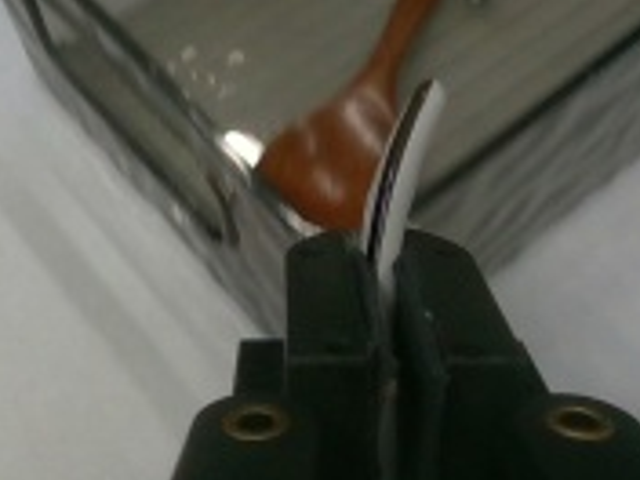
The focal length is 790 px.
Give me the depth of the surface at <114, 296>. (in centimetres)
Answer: 21.0 cm
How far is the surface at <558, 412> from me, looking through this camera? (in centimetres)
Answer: 6.5 cm
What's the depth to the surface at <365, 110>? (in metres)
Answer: 0.227 m
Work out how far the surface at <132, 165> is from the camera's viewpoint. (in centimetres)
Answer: 20.7 cm
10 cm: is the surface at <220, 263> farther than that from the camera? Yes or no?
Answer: Yes
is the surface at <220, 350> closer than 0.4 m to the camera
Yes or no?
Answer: Yes
